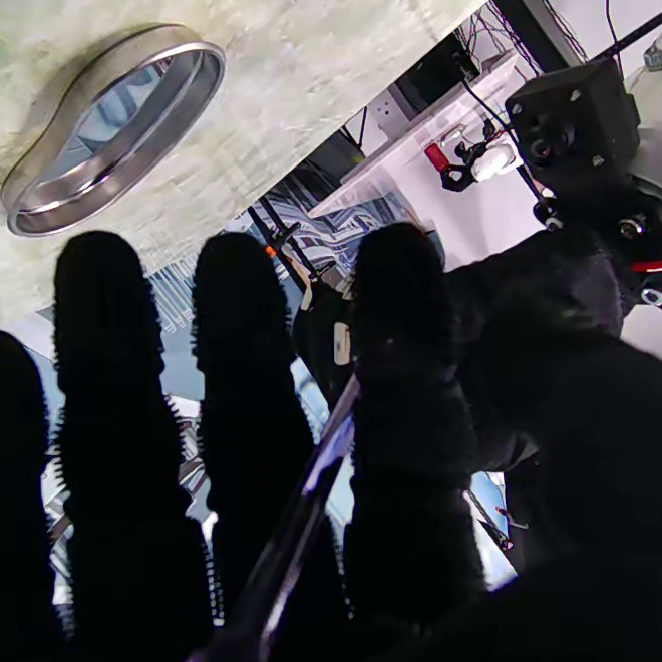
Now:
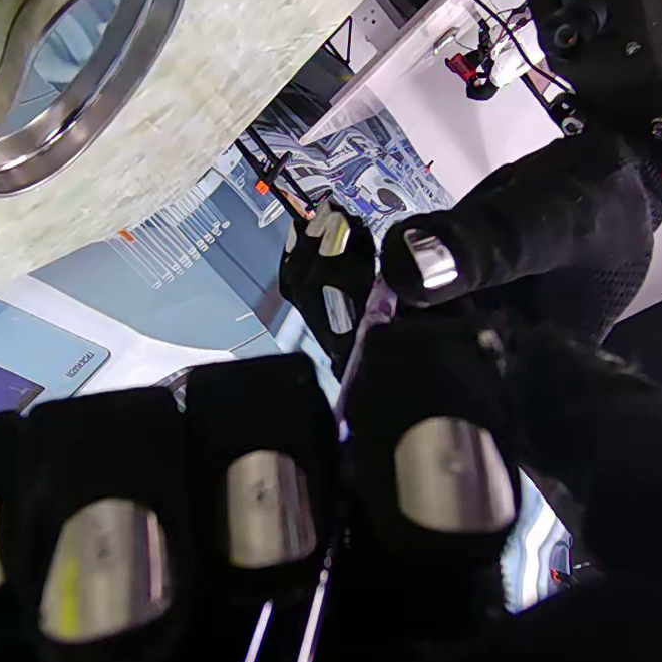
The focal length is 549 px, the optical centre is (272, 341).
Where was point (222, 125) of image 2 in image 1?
[238, 192]
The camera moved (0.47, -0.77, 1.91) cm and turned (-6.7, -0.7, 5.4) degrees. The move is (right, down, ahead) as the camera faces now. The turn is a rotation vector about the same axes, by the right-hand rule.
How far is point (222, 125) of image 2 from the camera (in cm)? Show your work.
Match in image 1: (238, 192)
Lens distortion: small
With the camera's turn undone = (238, 192) rotated by (6.7, 0.7, -5.4) degrees = (226, 125)
Parallax in x = 226 - 222 = 4 px, too small to triangulate
Depth ≈ 78.0 cm
